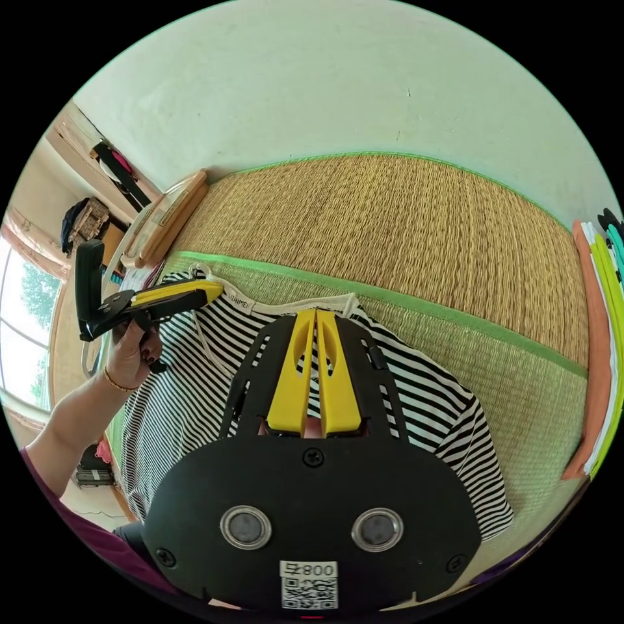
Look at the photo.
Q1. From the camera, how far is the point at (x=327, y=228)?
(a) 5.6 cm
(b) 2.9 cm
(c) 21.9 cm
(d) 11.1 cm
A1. (c)

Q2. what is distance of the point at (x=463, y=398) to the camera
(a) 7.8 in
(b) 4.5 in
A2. (b)

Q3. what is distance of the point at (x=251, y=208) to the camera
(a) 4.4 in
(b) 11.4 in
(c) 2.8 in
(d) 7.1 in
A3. (b)

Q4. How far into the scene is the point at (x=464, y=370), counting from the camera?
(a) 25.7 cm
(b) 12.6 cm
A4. (b)

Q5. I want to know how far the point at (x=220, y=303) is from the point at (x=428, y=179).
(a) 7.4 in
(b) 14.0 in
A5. (b)

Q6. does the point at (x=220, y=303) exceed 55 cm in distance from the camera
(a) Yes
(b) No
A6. (b)

